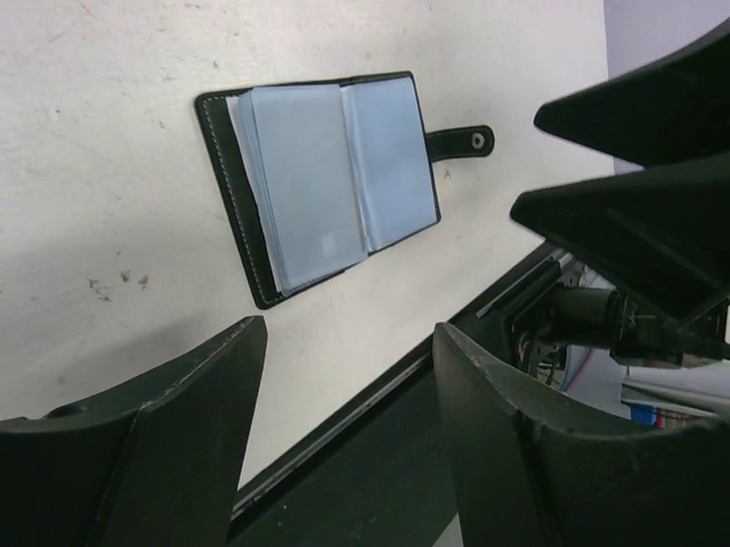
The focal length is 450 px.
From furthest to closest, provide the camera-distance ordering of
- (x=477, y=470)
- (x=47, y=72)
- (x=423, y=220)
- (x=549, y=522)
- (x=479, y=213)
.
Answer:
(x=479, y=213) > (x=423, y=220) > (x=47, y=72) > (x=477, y=470) > (x=549, y=522)

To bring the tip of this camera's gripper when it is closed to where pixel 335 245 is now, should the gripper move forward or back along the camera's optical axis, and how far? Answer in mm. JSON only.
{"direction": "forward", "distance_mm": 97}

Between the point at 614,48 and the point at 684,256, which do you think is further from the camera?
the point at 614,48

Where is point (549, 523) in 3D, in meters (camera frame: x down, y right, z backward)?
(0.034, 0.026, -0.061)

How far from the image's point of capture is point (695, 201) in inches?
6.15

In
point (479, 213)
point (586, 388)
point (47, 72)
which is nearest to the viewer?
point (47, 72)

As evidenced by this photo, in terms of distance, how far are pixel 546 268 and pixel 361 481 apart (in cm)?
30.9

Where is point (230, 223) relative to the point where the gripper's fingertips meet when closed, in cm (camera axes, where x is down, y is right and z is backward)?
(-4.3, -5.7, -6.1)

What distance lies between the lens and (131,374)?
7.17 inches

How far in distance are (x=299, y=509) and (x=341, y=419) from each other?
0.179 ft

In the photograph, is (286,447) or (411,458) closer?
(286,447)

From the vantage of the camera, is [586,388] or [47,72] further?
[586,388]

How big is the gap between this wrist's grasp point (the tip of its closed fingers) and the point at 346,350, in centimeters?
12.4

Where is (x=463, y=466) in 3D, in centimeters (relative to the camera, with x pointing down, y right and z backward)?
(4.3, 2.3, -10.2)

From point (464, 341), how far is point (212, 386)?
2.59 inches

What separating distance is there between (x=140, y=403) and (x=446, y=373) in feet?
0.250

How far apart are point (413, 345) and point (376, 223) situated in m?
0.096

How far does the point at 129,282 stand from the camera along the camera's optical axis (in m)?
0.180

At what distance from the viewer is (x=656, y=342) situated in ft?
1.231

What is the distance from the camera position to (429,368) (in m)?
0.342

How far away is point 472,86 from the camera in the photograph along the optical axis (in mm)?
355

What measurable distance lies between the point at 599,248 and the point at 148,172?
0.615ft

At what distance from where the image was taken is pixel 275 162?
0.217m

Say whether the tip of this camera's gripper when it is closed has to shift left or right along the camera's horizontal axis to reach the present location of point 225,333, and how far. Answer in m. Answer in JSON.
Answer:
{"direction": "left", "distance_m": 0.034}

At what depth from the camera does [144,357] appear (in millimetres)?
185

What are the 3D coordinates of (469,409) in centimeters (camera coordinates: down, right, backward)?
(2.8, 2.3, -9.7)

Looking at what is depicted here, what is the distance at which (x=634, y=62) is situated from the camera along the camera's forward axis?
0.598m
